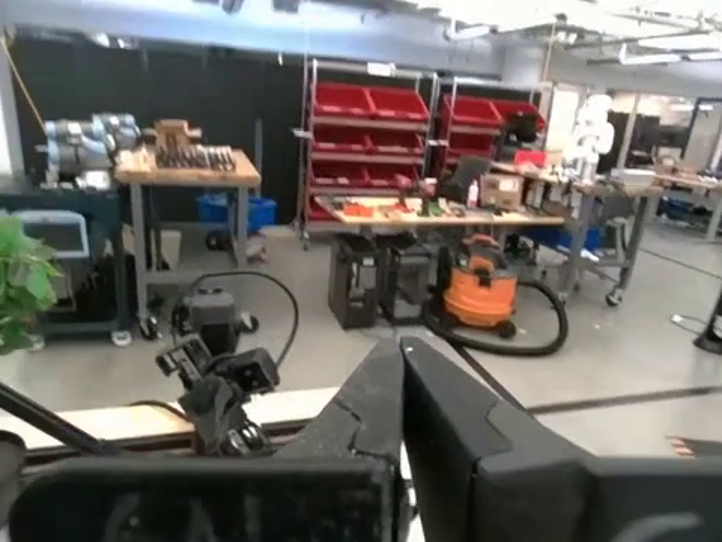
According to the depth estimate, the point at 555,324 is 3.52 m from the camera.
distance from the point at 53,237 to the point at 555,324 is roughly 3.20 m
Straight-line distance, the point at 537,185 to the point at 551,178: 0.24 m.
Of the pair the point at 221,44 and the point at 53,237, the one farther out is the point at 221,44.
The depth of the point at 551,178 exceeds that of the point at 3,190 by 1.53 m.
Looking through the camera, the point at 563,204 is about 3.94 m away.
